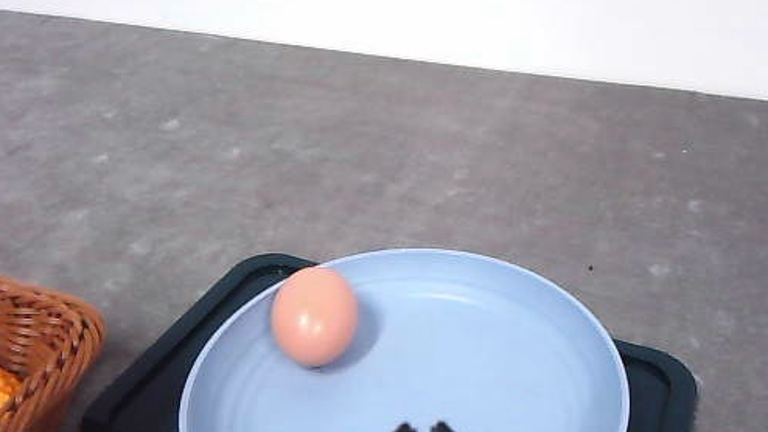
Input: Find the distance between the plate and the camera.
Output: 14.4 inches
Input: Not the length, the width: how wide is the pinkish-brown egg?
Output: 1.6 inches
